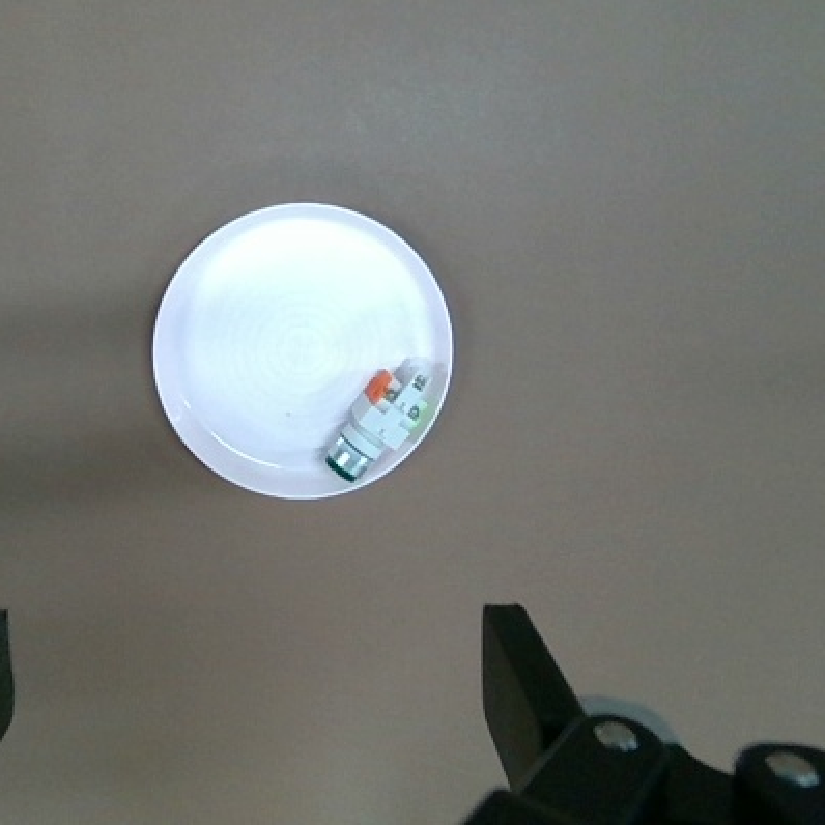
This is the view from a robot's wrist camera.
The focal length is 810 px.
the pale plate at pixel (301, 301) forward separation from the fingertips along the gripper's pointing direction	34.4 cm
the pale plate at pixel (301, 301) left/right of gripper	right
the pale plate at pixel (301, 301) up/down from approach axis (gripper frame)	up 3.8 cm
